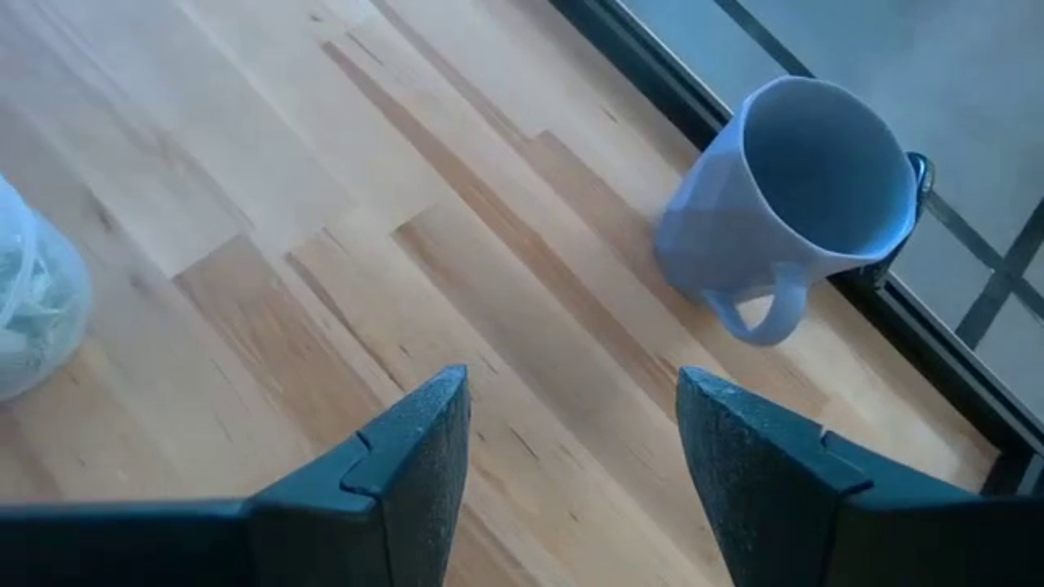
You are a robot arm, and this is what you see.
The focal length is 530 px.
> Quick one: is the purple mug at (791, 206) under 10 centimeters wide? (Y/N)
Y.
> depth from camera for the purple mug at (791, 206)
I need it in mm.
277 millimeters.
